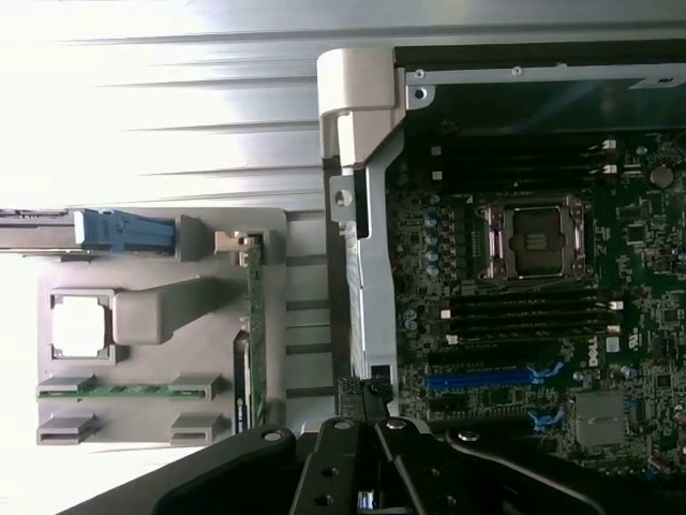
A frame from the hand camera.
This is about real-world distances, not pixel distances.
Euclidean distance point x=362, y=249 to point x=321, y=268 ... 157 millimeters
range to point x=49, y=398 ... 342 millimeters
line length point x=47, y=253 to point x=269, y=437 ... 201 millimeters
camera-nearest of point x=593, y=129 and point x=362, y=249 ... Point x=362, y=249
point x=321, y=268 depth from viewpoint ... 379 millimeters
